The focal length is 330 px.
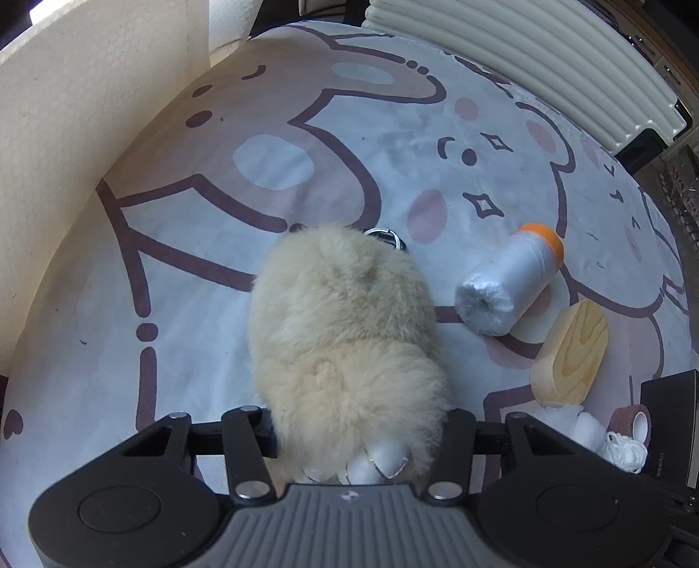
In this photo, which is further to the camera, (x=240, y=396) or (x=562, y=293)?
(x=562, y=293)

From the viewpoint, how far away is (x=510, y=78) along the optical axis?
12.16 inches

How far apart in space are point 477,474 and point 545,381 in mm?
75

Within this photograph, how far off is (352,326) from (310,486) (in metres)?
0.056

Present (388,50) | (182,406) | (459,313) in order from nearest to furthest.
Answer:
(182,406)
(459,313)
(388,50)

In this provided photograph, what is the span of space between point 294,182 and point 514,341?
187 millimetres

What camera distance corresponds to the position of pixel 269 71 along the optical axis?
250 mm

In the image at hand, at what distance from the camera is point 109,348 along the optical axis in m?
0.160

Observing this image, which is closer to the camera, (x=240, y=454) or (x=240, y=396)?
(x=240, y=454)

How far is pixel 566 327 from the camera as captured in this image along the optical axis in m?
0.192

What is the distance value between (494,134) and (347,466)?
33.2 cm

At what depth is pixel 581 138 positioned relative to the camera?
311 millimetres

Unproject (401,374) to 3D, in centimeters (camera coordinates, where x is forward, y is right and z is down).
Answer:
(9.8, 1.6, 1.7)

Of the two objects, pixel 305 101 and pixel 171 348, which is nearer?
pixel 171 348

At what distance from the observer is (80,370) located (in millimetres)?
152

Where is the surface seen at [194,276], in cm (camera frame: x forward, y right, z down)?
(18.1, -9.4, -2.6)

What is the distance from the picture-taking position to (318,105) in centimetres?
23.9

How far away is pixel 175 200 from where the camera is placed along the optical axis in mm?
195

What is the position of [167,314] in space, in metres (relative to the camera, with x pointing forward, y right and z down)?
(0.172, -0.107, -0.003)

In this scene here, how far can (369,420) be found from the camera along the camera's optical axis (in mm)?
92

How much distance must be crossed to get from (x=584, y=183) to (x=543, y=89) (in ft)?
0.501

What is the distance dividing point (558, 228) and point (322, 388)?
274 mm

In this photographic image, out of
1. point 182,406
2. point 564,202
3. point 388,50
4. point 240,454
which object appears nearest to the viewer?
point 240,454
